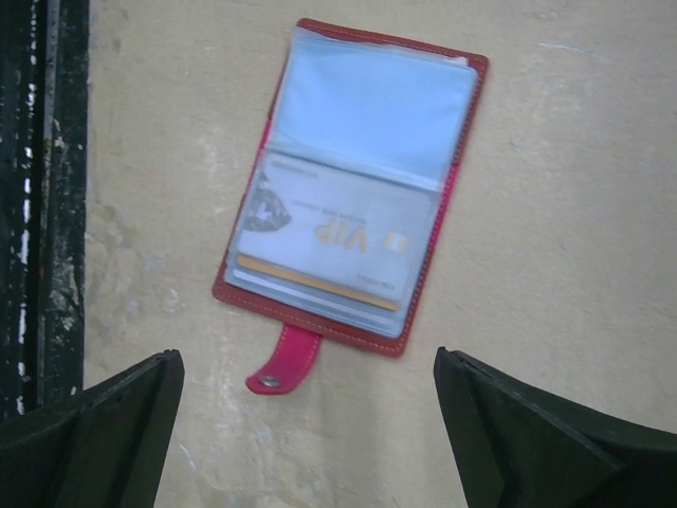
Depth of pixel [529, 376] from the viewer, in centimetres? 22.5 centimetres
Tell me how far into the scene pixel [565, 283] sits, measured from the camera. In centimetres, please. 22.9 centimetres
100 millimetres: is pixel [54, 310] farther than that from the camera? yes
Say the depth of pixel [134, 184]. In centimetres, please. 25.7 centimetres
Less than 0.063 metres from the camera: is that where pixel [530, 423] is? no
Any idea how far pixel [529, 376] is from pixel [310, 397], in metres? 0.108 metres
